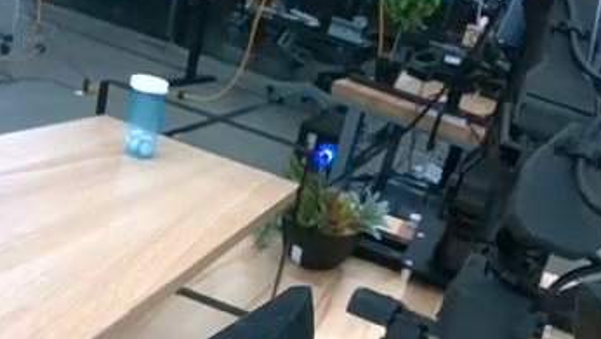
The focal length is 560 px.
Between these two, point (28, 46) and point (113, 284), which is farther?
point (28, 46)

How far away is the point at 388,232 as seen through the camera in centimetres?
78.7

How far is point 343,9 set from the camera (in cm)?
379.6

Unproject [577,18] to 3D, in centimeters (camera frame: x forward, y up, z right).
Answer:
(44.8, 12.7, 23.1)

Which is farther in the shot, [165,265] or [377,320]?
[377,320]

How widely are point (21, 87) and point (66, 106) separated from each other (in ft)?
1.093

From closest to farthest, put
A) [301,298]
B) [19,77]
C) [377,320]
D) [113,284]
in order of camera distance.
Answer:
[301,298]
[113,284]
[377,320]
[19,77]

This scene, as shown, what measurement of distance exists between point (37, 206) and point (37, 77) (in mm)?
3673

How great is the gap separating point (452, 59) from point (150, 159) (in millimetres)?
1892

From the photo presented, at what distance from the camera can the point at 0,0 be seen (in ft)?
13.421

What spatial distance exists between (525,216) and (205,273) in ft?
1.278

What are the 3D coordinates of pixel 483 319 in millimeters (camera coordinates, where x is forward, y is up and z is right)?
(327, -91, 112)

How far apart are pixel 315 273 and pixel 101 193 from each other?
32.2 cm

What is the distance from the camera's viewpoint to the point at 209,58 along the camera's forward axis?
4.257m

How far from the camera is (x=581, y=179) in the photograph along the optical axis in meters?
0.303

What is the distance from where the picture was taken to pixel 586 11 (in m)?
0.453

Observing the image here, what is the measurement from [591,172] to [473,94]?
1.780 metres

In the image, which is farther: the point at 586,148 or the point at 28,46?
the point at 28,46

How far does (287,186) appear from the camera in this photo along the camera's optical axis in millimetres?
497

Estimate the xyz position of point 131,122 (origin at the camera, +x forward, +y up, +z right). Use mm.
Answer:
(482, 36, -132)

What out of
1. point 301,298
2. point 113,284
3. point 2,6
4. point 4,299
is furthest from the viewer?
point 2,6

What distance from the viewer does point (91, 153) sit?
0.461 m

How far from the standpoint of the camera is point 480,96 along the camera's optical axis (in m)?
2.001
